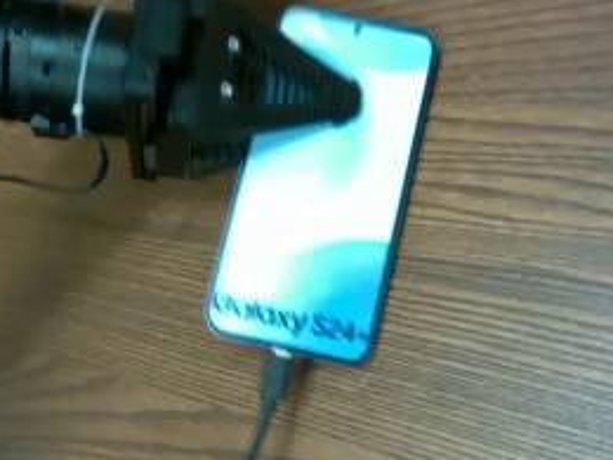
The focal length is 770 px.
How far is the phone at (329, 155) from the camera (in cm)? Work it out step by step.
Real size ≈ 15.8 cm
Edge pixels: (285, 349), (360, 20)
Size in pixels = √((360 - 285)² + (349 - 20)²) = 337 px
Distance = focal length × real size / size in pixels = 770 × 15.8 / 337 = 36.1 cm
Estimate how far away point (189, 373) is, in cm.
40.4
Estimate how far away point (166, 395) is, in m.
0.411
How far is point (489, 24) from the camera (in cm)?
34.7
